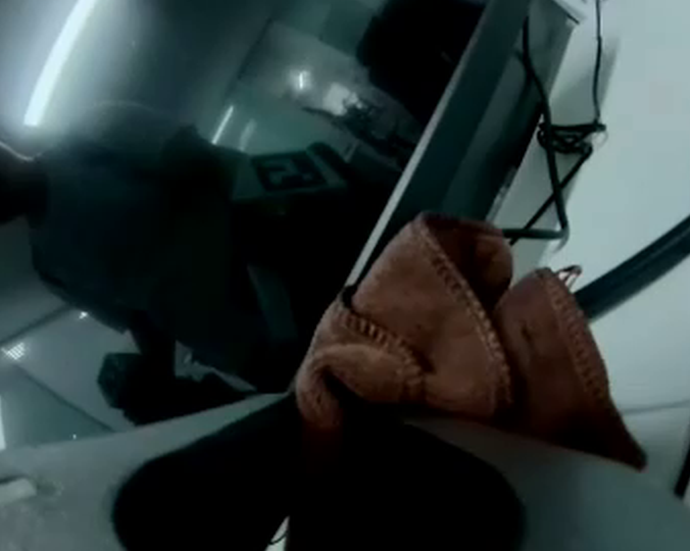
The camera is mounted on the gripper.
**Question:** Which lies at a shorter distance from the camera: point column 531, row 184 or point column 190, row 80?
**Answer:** Point column 190, row 80

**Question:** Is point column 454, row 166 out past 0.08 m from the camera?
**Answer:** Yes

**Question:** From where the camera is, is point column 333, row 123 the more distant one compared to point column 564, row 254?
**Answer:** No

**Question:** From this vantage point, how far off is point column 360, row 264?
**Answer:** About 0.117 m

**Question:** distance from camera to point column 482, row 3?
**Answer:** About 0.091 m

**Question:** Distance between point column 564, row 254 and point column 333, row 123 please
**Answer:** About 0.163 m

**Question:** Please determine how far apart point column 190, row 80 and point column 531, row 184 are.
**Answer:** About 0.241 m

